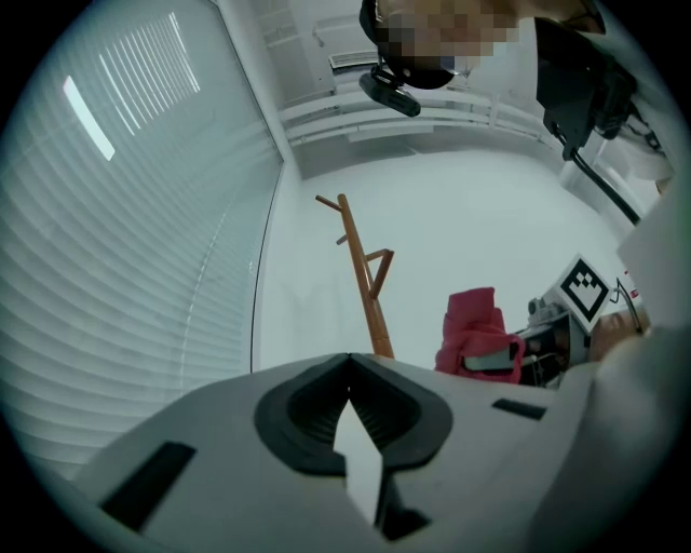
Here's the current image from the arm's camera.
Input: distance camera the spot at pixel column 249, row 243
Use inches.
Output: 16.9 in
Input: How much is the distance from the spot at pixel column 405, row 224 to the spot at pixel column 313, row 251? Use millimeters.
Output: 477 mm
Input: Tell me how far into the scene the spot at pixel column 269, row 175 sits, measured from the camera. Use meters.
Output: 0.617 m
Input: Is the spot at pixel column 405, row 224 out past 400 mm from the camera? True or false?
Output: true
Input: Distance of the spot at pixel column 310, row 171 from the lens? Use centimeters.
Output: 118.0 cm
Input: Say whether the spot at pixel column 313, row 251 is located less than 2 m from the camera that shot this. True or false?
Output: true
